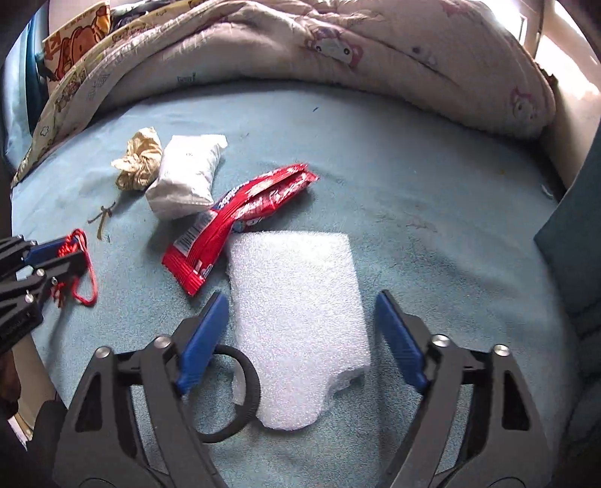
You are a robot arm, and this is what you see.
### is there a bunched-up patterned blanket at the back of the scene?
yes

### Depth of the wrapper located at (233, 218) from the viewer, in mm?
Maybe 130 mm.

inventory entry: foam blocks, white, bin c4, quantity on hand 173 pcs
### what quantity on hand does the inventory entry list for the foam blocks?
173 pcs

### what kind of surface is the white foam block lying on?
a blue fabric surface

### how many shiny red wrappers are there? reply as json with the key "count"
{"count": 1}

